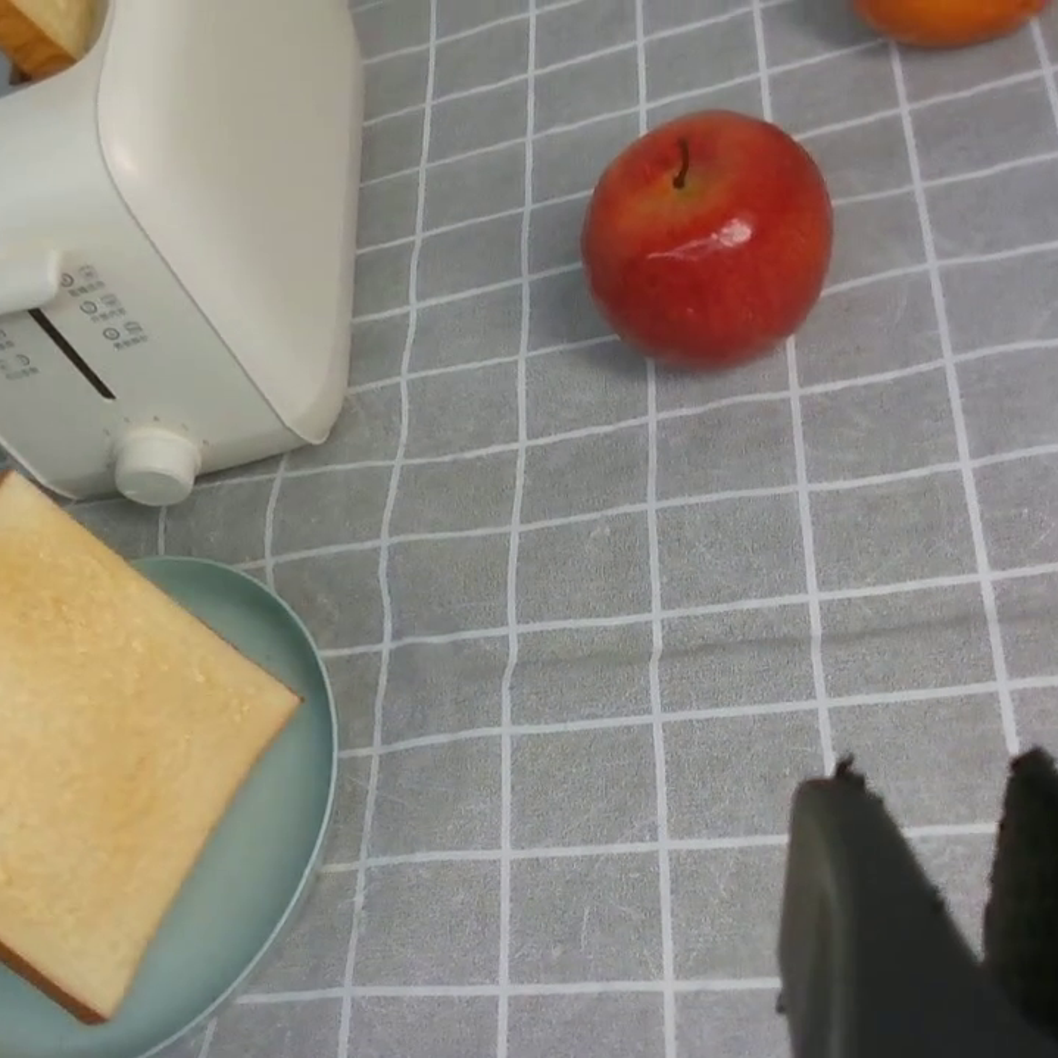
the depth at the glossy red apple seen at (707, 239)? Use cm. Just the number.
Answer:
43.1
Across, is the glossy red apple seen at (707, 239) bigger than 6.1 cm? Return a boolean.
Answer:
True
